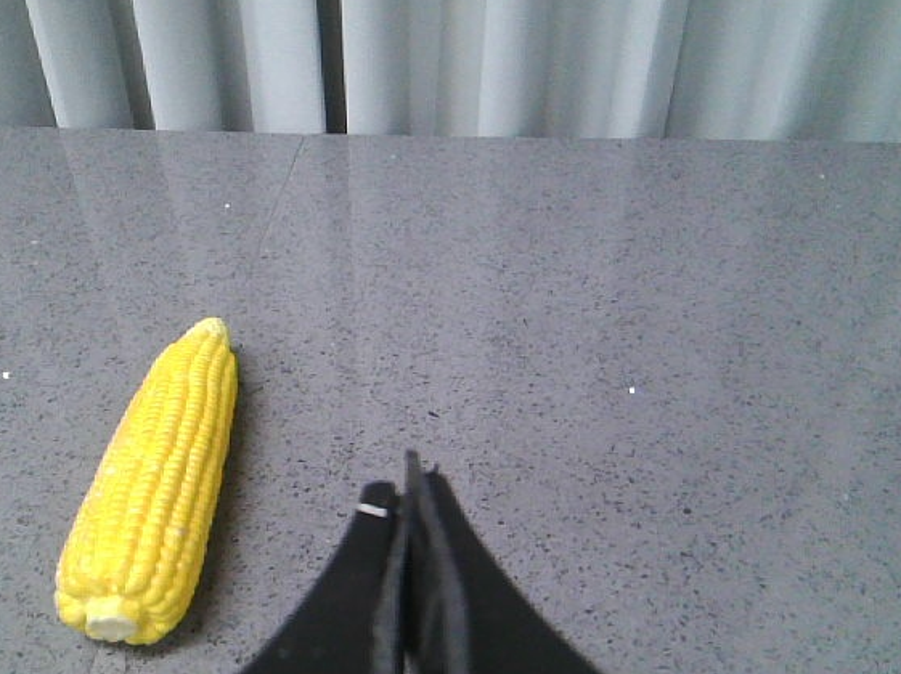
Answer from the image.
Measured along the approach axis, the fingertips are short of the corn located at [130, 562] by 13.4 cm.
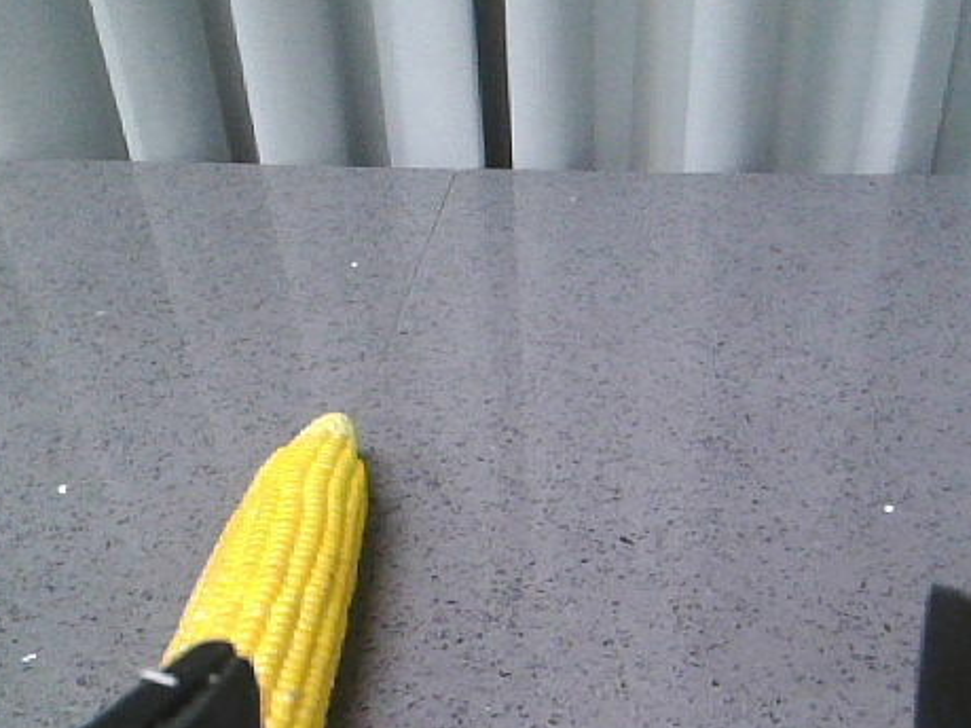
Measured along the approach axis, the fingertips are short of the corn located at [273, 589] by 18.0 cm.
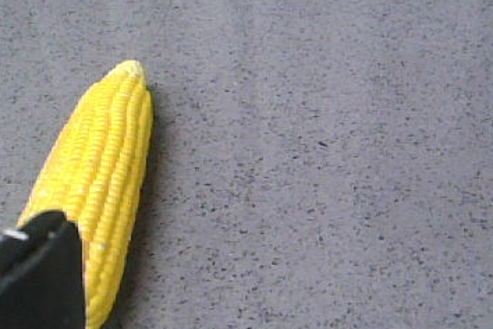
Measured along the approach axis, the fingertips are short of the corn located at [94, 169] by 18.6 cm.
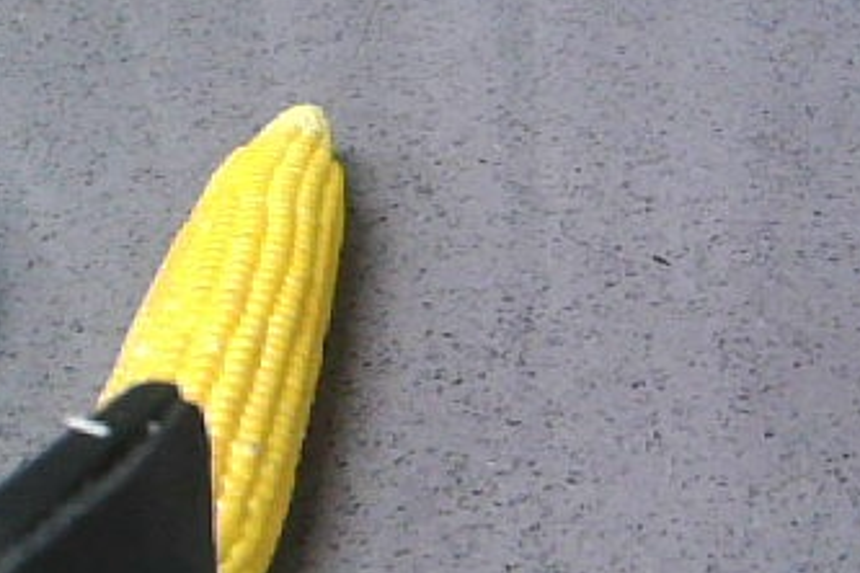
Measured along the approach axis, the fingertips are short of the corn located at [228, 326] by 18.0 cm.
